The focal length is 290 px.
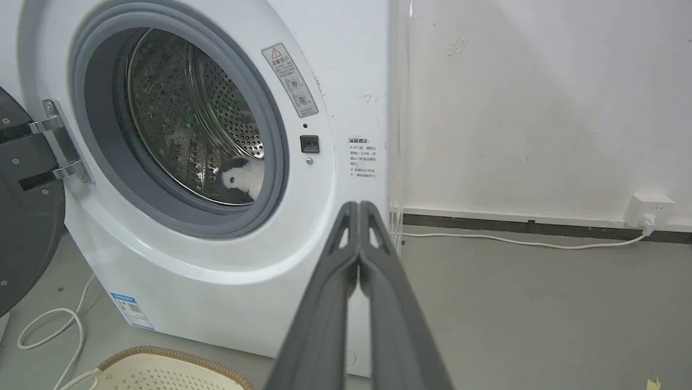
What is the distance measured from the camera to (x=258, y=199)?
1.332 ft

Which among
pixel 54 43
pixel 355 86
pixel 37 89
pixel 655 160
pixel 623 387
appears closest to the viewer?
pixel 355 86

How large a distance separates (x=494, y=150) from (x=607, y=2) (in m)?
0.396

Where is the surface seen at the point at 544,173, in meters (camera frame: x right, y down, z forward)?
(0.552, -0.059, 0.784)

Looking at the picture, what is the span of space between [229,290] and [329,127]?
13.68 inches

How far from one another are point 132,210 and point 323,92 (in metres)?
0.418

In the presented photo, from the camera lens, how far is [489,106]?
743mm

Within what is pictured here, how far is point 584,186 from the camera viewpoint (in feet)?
2.530

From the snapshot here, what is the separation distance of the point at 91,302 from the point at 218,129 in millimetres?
643

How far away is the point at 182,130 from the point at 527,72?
78.9 cm

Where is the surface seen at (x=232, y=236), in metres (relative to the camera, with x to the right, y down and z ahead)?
(-0.181, 0.065, 0.463)

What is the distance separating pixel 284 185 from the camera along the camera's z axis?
1.294 feet

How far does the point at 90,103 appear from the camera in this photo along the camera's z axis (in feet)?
1.351

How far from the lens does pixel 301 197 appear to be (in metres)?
0.391

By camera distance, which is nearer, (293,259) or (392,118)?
(392,118)

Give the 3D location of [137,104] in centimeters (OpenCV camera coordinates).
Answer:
(-35.5, -15.4, 48.6)

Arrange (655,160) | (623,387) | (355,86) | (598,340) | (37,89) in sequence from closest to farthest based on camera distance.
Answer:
(355,86), (37,89), (623,387), (598,340), (655,160)

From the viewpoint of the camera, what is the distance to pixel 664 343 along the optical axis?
1.807 feet

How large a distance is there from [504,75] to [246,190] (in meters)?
0.676

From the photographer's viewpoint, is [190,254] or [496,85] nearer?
[190,254]

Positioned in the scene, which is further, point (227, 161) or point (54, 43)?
point (227, 161)

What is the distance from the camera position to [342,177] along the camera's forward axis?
13.25 inches

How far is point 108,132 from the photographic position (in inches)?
17.77
